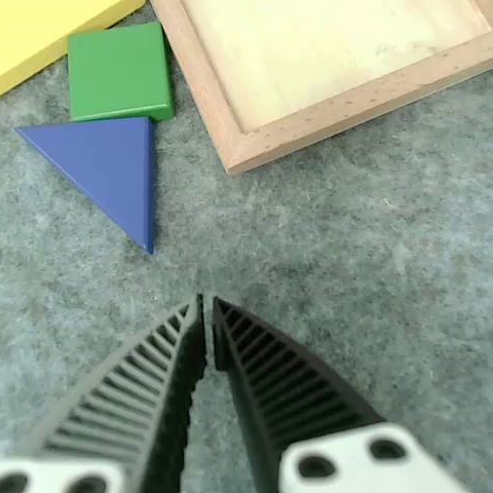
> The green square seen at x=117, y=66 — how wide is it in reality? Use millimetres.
Close to 33mm.
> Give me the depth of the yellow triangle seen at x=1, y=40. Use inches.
Its depth is about 6.3in.
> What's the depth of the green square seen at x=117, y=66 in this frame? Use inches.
I'd say 6.1in.
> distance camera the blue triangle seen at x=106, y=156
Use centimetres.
14.7cm.
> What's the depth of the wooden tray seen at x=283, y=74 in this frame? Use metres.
It's about 0.158m away.
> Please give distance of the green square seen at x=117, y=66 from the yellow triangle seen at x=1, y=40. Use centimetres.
Best guess: 4.4cm.
